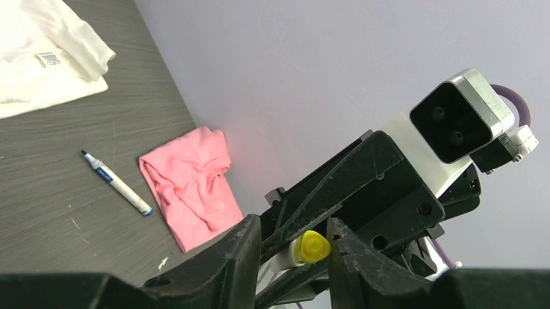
Q: Left or right of the claw is the white pen at pixel (99, 167)?
A: Left.
Q: What is the depth gap between the gripper fingertips and the white pen at pixel (99, 167), along the approach direction only?
A: 23.8 cm.
Q: What's the distance to the yellow cap at pixel (315, 248) from the camera position?
A: 13.1 cm.
Q: hmm, the yellow cap at pixel (315, 248)... left of my hand or right?
A: Right.
